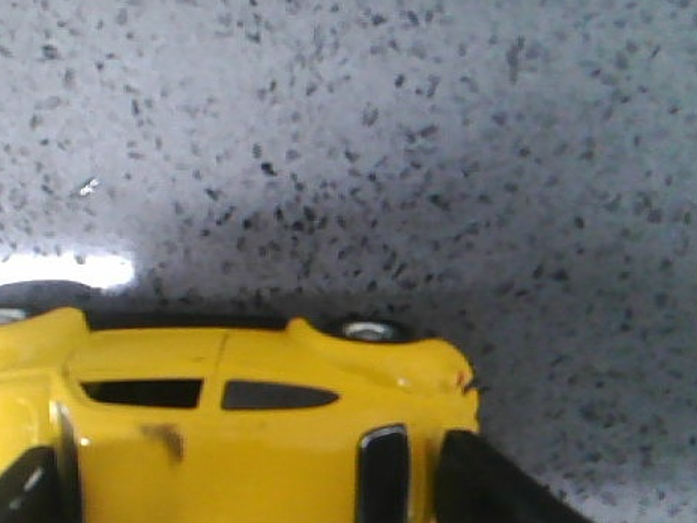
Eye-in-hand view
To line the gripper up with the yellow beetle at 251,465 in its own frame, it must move 0.4 in up.
